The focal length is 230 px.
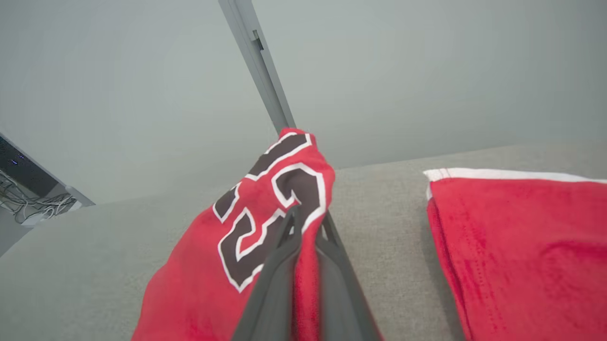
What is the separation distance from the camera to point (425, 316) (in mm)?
163

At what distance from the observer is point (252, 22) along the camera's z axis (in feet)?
1.404

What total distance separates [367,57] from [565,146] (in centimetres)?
32.0

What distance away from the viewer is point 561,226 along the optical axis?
0.143m

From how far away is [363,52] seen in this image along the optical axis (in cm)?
42.4

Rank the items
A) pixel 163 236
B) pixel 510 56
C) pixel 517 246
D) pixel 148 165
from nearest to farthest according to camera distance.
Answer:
pixel 517 246 < pixel 163 236 < pixel 510 56 < pixel 148 165

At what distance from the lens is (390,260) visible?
0.667 ft

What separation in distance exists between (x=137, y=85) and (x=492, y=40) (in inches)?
29.18

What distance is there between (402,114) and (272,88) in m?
0.289

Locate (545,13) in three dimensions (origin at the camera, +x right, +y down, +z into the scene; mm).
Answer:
(371, -270, 329)

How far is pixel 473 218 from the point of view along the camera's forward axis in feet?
0.520

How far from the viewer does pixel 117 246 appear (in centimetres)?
33.3

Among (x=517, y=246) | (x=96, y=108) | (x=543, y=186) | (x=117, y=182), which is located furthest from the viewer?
(x=117, y=182)

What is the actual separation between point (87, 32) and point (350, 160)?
0.661 m

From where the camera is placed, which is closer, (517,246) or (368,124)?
(517,246)

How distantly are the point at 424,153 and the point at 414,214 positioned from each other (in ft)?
1.212

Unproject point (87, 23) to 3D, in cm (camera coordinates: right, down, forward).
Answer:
(-45.9, -35.5, 47.2)

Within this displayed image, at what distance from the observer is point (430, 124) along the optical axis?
1.619 feet

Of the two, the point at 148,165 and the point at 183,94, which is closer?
the point at 183,94

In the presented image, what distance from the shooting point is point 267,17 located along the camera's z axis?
0.413 meters

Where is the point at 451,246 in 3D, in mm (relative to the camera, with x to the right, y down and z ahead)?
(97, 37, 151)

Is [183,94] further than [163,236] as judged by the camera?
Yes

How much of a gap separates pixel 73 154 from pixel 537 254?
1152mm
